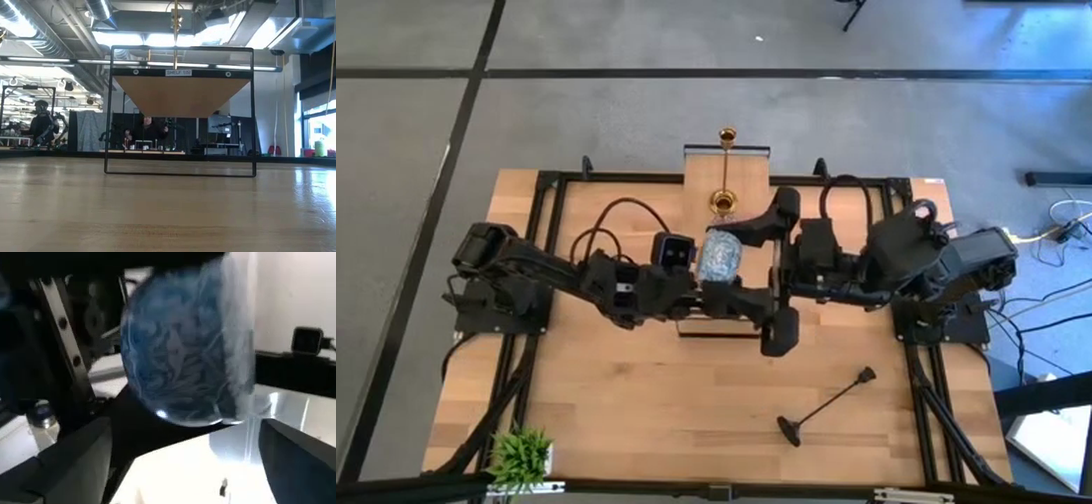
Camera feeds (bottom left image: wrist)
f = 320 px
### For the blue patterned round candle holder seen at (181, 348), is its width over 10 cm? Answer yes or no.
No

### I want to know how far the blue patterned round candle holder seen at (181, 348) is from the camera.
4.0 in

